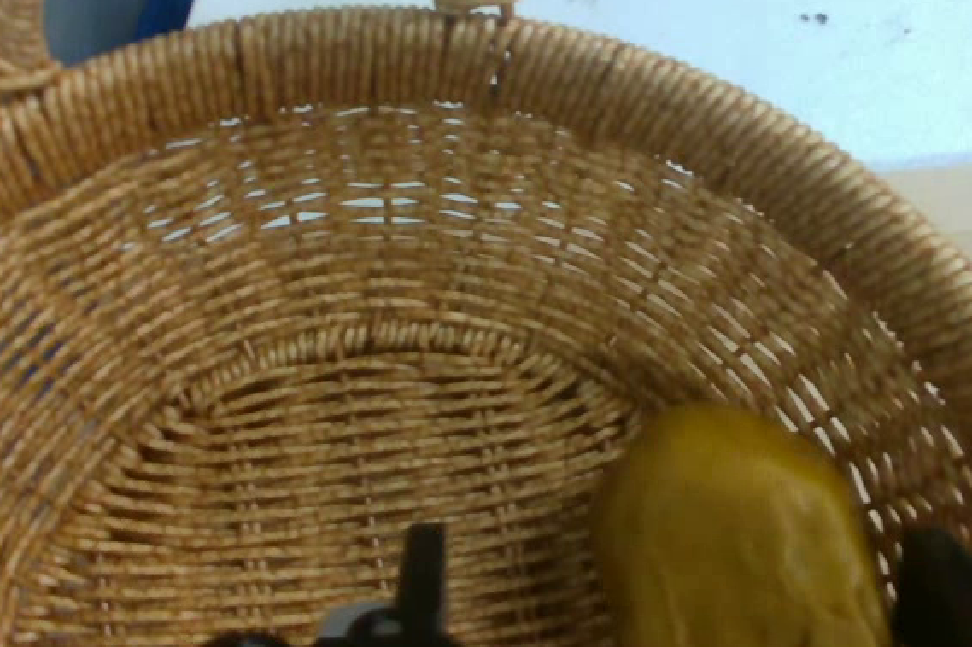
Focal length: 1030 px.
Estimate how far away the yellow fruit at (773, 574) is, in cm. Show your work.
True size ≈ 4.9 cm
Opposite edges: (616, 632), (866, 540)
Apparent size = √((866 − 616)² + (632 − 540)²) = 266 px
Distance from the camera = focal length × true size / apparent size = 1030 × 4.9 / 266 = 19.0 cm
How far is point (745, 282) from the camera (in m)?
0.224
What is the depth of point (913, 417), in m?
0.204
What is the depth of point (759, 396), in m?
0.233
